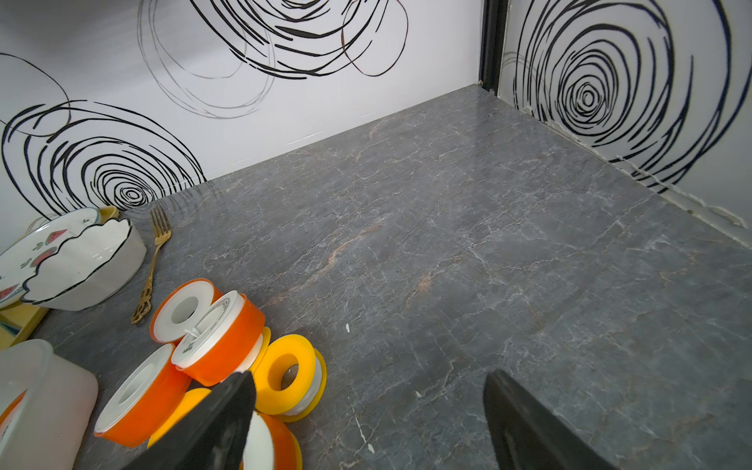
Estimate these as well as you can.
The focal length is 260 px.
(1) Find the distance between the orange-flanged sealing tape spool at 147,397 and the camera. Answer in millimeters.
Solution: 203 mm.
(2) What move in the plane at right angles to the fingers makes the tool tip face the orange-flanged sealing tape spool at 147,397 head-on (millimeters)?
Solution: Left by 172 mm, then down by 108 mm.
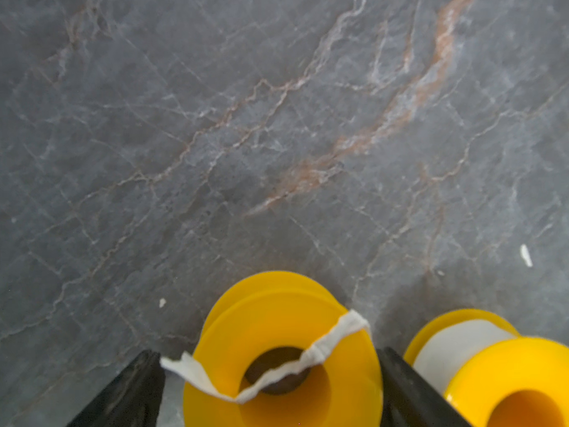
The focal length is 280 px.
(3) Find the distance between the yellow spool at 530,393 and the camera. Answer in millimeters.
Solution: 92 mm.
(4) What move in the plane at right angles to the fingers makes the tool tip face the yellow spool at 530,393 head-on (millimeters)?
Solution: Right by 87 mm, then down by 6 mm.
